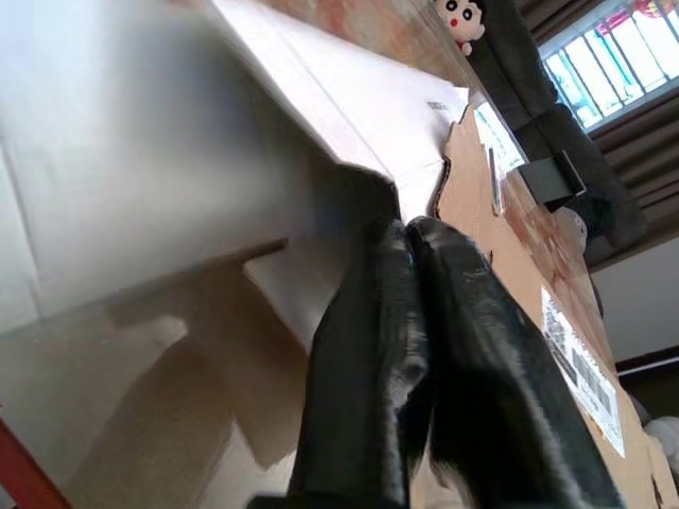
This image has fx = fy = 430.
Q1. Relative to the camera, is the surface at (x=483, y=260) farther off than the surface at (x=562, y=197)?
A1. No

Q2. is the surface at (x=379, y=45) further away than 20 cm from cam
A2. Yes

Q3. How far does the surface at (x=483, y=260) sit from the surface at (x=414, y=230)?
A3. 1.5 cm

Q4. camera to the surface at (x=414, y=230) distance pls
A4. 8.2 cm

